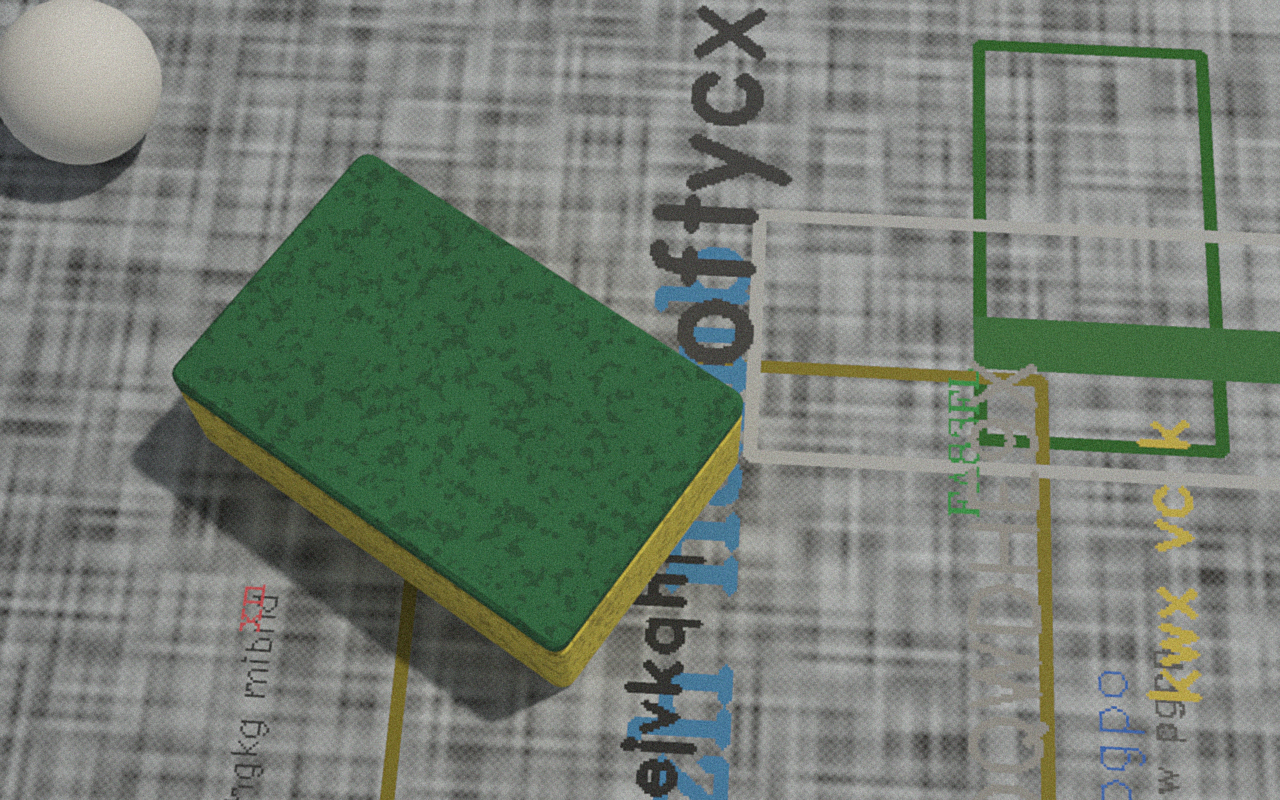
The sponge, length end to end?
Somewhere around 0.111 meters.
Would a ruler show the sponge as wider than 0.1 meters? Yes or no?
No
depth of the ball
Its depth is about 0.461 meters.
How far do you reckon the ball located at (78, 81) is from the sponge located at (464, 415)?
It comes to 0.125 meters.
